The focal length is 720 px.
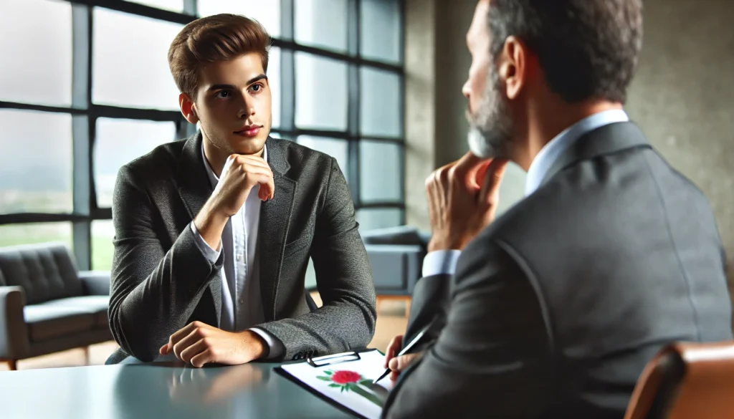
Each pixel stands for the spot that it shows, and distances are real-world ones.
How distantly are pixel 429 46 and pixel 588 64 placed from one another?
29.5 feet

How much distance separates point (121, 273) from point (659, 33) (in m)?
8.46

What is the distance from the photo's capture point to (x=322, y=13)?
27.8 ft

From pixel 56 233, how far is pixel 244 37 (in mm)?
4811

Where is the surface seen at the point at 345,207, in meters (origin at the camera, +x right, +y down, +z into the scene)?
(-0.06, -0.01, 2.01)

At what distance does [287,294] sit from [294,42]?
20.7ft

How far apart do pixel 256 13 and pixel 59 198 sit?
121 inches

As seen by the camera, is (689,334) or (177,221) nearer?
(689,334)

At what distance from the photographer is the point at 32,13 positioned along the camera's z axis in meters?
5.48

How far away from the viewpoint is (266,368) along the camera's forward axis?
4.79ft

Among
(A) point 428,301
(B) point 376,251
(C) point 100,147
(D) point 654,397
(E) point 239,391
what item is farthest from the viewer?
(B) point 376,251

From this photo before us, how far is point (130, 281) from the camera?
1740mm

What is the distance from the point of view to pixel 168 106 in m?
6.52

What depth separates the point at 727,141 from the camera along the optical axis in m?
8.49

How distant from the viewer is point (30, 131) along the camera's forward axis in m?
5.46

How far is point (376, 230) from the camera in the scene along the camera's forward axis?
9094 millimetres

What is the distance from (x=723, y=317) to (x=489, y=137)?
377 mm

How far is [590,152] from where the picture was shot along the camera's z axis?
876 mm

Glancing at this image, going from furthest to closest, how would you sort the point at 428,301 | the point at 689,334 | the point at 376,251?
the point at 376,251
the point at 428,301
the point at 689,334

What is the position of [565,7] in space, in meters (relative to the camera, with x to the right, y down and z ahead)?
(0.24, -0.25, 0.87)

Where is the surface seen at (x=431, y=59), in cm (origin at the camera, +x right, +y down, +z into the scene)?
(86, -202, 962)

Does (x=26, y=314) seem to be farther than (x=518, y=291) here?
Yes

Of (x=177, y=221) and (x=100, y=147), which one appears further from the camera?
(x=100, y=147)
